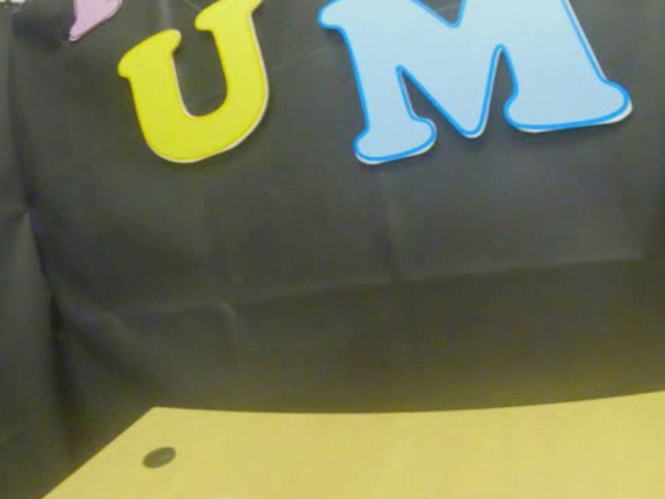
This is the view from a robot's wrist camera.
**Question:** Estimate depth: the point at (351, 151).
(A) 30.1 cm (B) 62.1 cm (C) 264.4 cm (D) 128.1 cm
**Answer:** B

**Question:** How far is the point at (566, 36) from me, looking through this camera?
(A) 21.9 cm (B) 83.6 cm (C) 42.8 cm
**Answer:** C

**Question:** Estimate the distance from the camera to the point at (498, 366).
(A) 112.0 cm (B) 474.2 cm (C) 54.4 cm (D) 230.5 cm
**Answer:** C

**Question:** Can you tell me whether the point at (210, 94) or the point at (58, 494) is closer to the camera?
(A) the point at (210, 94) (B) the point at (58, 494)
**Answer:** B

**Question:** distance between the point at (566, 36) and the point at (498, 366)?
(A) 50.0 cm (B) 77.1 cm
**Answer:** A

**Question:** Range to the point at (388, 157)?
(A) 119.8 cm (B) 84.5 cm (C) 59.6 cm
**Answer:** C

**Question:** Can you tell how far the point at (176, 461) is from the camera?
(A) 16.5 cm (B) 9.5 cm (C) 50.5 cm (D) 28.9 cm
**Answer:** C

